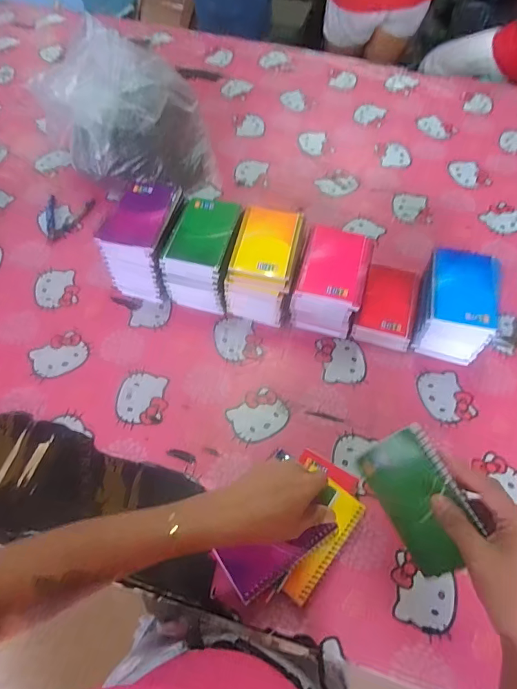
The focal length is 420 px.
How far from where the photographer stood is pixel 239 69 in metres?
1.07

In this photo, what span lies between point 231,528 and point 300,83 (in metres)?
1.04

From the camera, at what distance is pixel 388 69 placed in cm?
107.6

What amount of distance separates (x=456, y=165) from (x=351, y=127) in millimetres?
249

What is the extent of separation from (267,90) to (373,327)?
722 millimetres

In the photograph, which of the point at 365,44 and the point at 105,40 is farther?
the point at 365,44

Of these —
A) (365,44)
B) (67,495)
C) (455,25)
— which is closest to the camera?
(67,495)

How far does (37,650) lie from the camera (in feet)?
3.75

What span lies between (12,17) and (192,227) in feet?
3.88

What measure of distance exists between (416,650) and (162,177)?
31.79 inches

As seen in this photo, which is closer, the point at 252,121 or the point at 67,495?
the point at 67,495

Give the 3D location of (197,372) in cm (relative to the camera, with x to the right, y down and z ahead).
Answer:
(-9.2, 4.2, 63.2)

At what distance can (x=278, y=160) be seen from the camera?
0.89 m

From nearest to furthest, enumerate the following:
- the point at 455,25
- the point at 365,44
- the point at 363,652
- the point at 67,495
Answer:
1. the point at 363,652
2. the point at 67,495
3. the point at 365,44
4. the point at 455,25

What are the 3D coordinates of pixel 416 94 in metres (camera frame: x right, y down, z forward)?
(0.381, -0.605, 1.017)

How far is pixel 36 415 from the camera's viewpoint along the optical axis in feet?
1.95

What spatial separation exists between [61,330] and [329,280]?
42.8 cm

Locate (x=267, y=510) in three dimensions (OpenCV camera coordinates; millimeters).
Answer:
(9, 161, 406)

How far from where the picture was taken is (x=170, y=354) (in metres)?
0.65

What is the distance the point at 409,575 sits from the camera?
0.50 meters

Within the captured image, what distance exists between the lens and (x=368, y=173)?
87.1 cm

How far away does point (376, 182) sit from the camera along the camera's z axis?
2.803 feet
